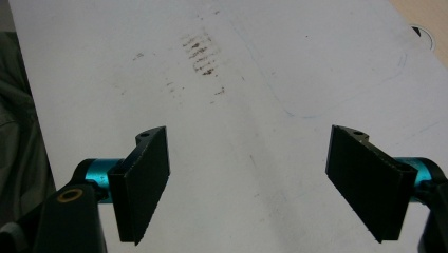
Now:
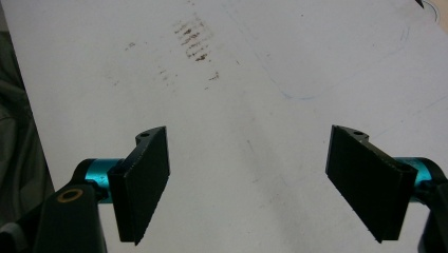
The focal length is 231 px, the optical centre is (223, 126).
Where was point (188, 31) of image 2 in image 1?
[196, 45]
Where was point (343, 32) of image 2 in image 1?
[345, 54]
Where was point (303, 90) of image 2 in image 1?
[305, 108]
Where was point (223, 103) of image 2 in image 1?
[228, 118]
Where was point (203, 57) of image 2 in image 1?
[210, 71]
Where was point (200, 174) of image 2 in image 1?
[203, 186]
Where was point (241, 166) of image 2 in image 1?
[243, 180]
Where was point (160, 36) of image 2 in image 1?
[168, 48]
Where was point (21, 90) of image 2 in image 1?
[26, 94]
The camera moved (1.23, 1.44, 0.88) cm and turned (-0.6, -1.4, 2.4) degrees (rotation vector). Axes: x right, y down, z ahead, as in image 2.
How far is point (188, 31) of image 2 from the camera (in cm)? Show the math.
Same point in image 1: (196, 45)
Lens distortion: small
With the camera's turn undone = (196, 45) rotated by (0.6, 1.4, -2.4) degrees = (198, 44)
Disparity in y = 44 - 31 = 13 px
Pixels from centre = 44 - 126 = -82 px
Depth = (focal length × move down - pixels from centre × move ahead) / disparity = (231 × 1.44 - (-82) × 0.88) / 13 = (332.64 - (-72.16)) / 13 = 404.8 / 13 = 31.1 cm
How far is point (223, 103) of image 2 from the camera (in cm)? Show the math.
Same point in image 1: (228, 118)
Lens distortion: small
With the camera's turn undone = (228, 118) rotated by (0.6, 1.4, -2.4) degrees = (233, 115)
Disparity in y = 115 - 103 = 12 px
Pixels from centre = 115 - 126 = -11 px
Depth = (focal length × move down - pixels from centre × move ahead) / disparity = (231 × 1.44 - (-11) × 0.88) / 12 = (332.64 - (-9.68)) / 12 = 342.32 / 12 = 28.5 cm
